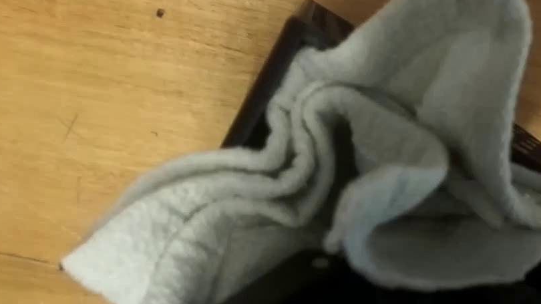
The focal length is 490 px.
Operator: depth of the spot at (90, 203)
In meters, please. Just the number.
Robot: 0.300
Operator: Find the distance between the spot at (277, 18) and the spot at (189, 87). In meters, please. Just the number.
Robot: 0.060
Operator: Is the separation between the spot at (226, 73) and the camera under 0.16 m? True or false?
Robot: False
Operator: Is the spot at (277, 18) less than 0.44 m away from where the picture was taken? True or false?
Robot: True
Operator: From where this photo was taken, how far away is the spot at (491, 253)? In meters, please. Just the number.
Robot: 0.111
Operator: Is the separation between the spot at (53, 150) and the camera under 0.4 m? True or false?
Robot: True
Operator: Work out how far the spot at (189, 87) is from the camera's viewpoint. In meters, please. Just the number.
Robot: 0.270
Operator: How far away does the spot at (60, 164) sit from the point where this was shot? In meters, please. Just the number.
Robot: 0.294
